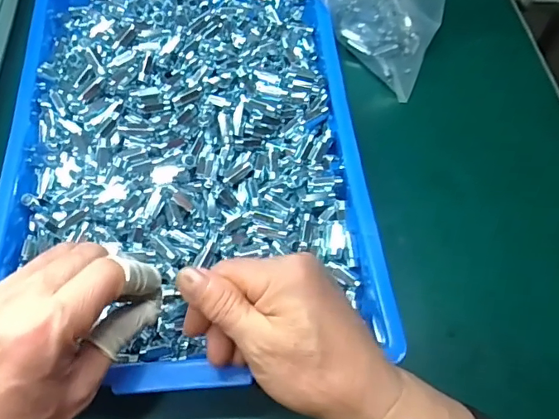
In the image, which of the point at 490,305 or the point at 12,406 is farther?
the point at 490,305

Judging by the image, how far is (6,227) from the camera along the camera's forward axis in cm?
36.8

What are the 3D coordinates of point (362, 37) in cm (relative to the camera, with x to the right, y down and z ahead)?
(8.4, -17.6, 52.5)

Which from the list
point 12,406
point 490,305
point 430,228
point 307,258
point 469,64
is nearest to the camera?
point 12,406

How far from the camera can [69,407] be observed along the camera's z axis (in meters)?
0.251

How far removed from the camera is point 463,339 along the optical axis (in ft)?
1.290

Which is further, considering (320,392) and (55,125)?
(55,125)

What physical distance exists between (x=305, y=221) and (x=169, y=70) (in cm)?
17.6

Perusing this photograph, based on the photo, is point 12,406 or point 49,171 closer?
point 12,406

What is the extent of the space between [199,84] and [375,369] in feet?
0.912

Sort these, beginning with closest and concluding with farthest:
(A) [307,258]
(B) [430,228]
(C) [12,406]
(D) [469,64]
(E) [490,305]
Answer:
(C) [12,406] < (A) [307,258] < (E) [490,305] < (B) [430,228] < (D) [469,64]

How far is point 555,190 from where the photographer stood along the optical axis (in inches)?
17.72

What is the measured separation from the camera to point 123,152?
0.399 m

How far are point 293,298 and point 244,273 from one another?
3.2cm

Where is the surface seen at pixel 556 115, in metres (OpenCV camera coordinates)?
(0.261, -0.089, 0.501)

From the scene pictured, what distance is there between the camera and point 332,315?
0.271 metres

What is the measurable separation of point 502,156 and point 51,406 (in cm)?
42.2

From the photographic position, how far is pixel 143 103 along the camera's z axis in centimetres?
42.1

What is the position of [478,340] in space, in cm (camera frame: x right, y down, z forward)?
(14.9, 9.9, 39.3)

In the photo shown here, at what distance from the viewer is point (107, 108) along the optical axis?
42.2 centimetres

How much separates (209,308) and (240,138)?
0.194 meters

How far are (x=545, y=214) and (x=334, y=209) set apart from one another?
17.8 cm

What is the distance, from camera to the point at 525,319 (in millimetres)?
385
